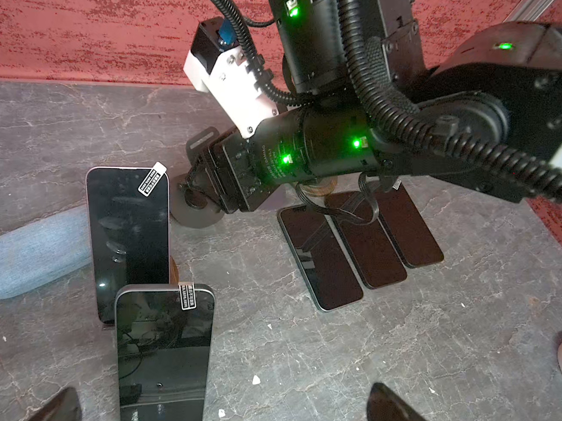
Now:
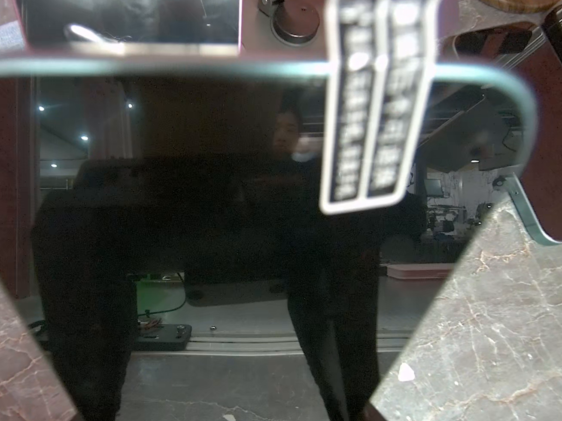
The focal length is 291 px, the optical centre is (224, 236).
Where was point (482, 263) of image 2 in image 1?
[294, 323]
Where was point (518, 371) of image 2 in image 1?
[310, 375]
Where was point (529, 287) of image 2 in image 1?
[315, 333]
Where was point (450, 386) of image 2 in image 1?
[277, 385]
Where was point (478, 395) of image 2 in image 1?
[290, 388]
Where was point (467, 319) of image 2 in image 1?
[286, 351]
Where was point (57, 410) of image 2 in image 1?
hidden
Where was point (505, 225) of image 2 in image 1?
[305, 303]
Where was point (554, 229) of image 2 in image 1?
[325, 304]
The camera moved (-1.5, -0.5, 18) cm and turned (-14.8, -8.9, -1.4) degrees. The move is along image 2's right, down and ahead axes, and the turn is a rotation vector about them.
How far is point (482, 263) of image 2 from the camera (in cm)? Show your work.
Match in image 1: (294, 323)
Lens distortion: small
Corrected for the turn = (294, 323) rotated by (14.8, 8.9, 1.4) degrees = (339, 250)
Disparity in x = 339 - 482 = -143 px
Pixels from centre = 339 - 224 = 115 px
Depth = (focal length * move right - pixels from centre * move ahead) / disparity = (291 * (-1.5) - 115 * 18) / (-143) = (-436.5 - 2070) / (-143) = -2506.5 / (-143) = 17.5 cm
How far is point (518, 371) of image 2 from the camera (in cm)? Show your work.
Match in image 1: (310, 375)
Lens distortion: small, but non-square pixels can throw off triangulation
Depth by eye: about 16.0 cm
